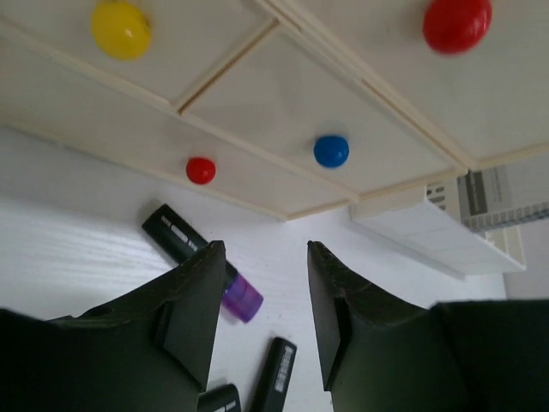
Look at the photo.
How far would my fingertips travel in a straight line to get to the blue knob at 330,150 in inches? 2.6 inches
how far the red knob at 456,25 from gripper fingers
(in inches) 4.2 inches
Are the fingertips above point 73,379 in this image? yes
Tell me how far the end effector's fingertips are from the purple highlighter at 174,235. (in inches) 3.8 inches
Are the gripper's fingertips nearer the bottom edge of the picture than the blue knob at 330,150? yes
